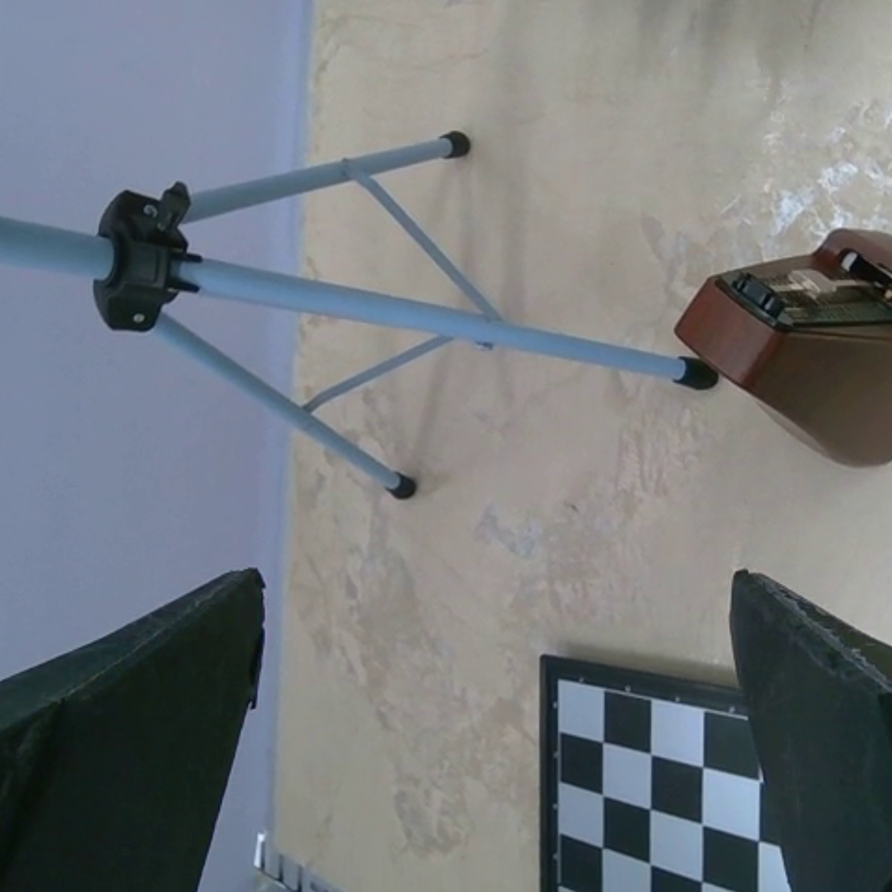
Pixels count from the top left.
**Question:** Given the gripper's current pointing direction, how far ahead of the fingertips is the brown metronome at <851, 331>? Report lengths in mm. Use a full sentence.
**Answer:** The approach-axis offset between the TCP and the brown metronome at <851, 331> is 164 mm.

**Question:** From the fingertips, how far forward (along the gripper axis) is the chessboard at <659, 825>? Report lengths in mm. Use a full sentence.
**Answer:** Moving straight along its axis, the tool tip reaches the level of the chessboard at <659, 825> after 80 mm.

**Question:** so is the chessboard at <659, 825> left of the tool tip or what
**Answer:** No

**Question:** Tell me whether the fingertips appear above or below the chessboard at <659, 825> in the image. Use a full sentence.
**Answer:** The fingertips appear above the chessboard at <659, 825> in the image.

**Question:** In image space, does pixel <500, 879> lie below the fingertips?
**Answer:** Yes.

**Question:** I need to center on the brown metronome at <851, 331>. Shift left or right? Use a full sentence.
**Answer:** Relative to my fingers, the brown metronome at <851, 331> is on my right.

